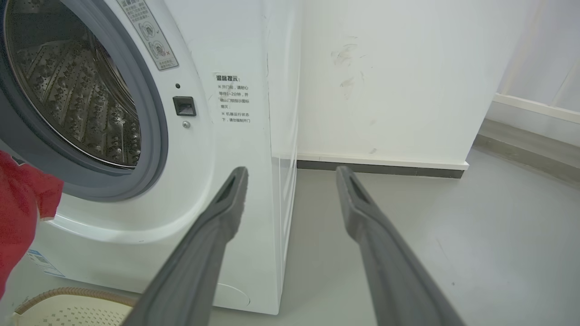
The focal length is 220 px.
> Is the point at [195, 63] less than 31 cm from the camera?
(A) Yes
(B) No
A
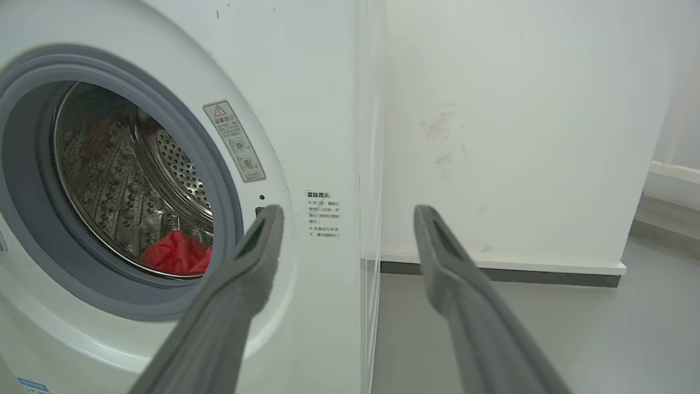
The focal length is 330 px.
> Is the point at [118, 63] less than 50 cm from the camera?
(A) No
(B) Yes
B
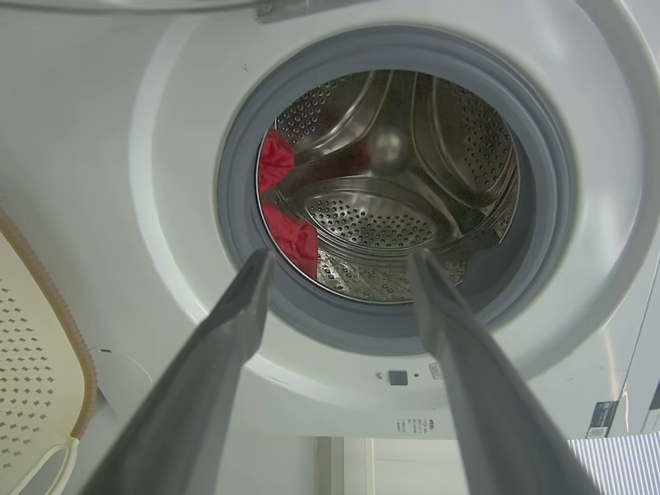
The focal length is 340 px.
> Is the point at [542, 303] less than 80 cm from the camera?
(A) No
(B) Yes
B
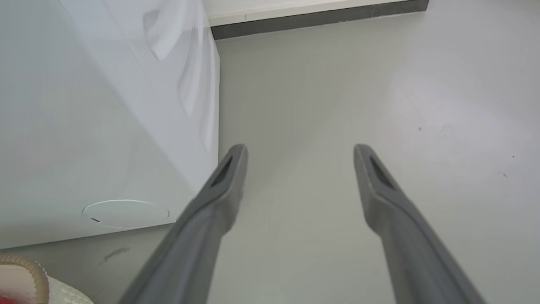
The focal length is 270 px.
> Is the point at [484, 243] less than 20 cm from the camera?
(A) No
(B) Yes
A
